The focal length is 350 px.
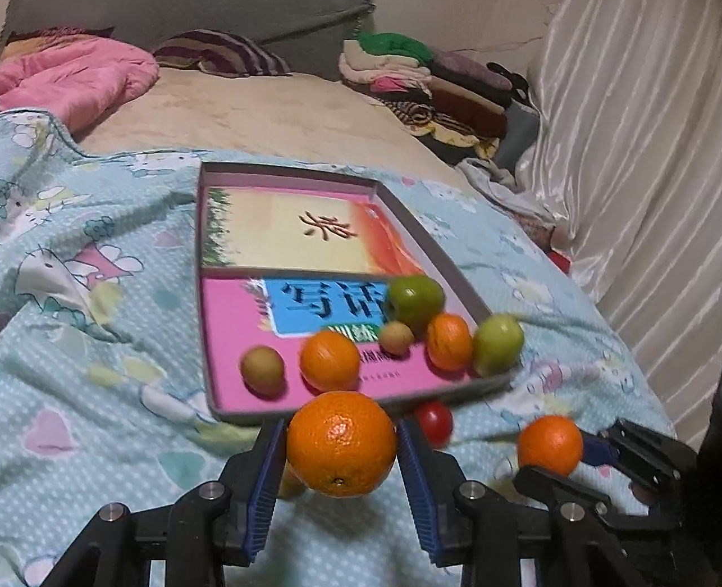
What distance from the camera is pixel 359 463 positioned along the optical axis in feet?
0.33

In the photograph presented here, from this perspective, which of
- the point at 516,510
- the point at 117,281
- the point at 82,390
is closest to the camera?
the point at 516,510

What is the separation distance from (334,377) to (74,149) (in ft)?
1.51

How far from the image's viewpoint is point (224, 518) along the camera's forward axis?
0.06 m

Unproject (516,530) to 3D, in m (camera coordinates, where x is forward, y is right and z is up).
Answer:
(0.057, 0.036, -0.051)

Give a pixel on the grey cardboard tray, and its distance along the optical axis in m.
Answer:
(328, 231), 0.335 m

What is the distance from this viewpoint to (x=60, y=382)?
12.0 cm

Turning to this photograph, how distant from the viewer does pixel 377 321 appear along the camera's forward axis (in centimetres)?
27.2

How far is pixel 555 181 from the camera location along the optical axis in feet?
5.09

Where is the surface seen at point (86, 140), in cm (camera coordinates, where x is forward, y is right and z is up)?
(38.9, -43.7, 27.0)

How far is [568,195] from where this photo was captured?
1.49m

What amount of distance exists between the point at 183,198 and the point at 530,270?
460 millimetres

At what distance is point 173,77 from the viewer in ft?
3.03

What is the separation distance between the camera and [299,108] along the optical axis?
82.2cm

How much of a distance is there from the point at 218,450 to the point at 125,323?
0.10m

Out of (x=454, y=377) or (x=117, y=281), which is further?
(x=454, y=377)

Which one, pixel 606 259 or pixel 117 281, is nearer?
pixel 117 281

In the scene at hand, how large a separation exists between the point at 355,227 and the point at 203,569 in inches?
13.22
